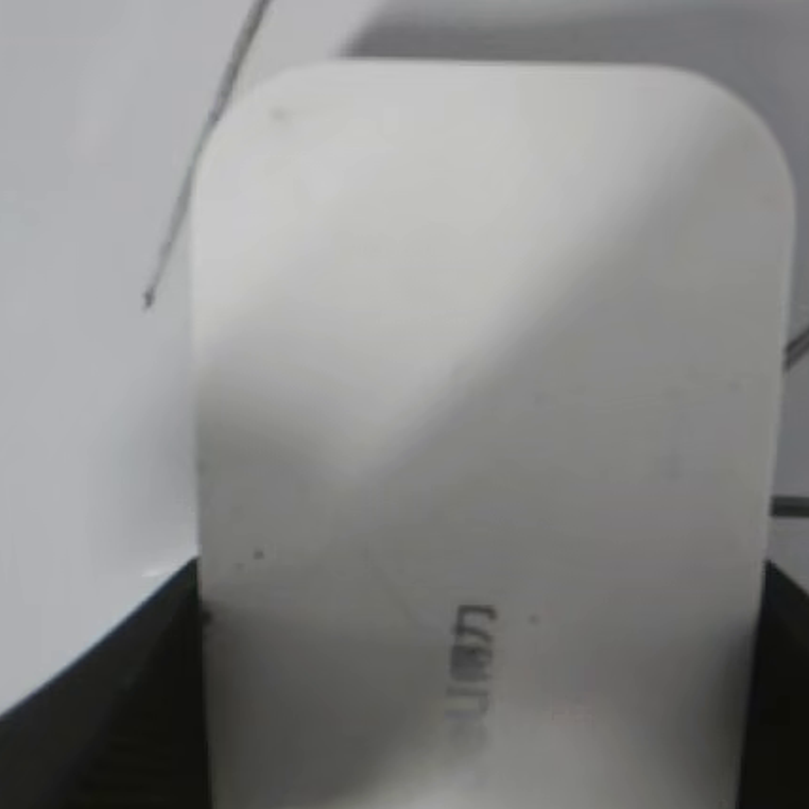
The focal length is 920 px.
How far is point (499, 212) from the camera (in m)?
0.091
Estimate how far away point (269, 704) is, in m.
0.100
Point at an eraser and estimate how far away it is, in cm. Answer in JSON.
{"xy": [494, 378], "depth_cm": 9.3}
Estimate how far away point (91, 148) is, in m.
0.130
